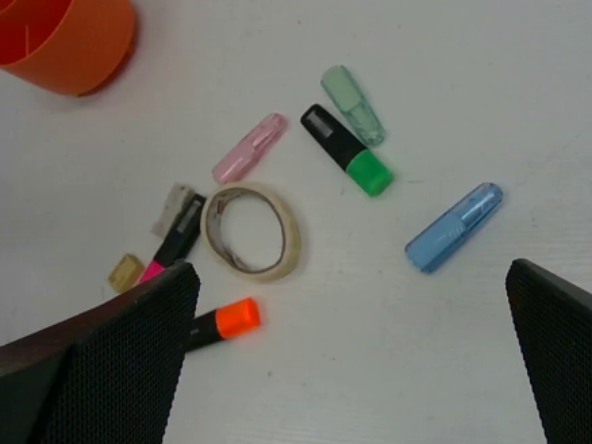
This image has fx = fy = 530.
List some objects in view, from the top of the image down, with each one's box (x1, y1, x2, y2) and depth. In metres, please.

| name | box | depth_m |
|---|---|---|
| light green highlighter | [320, 65, 385, 146] | 0.468 |
| black and green highlighter | [300, 104, 393, 196] | 0.439 |
| pink highlighter | [212, 114, 288, 184] | 0.490 |
| masking tape roll | [201, 181, 301, 283] | 0.486 |
| blue highlighter | [405, 183, 503, 273] | 0.393 |
| gray eraser | [151, 183, 195, 238] | 0.507 |
| black and orange highlighter | [185, 298, 261, 352] | 0.440 |

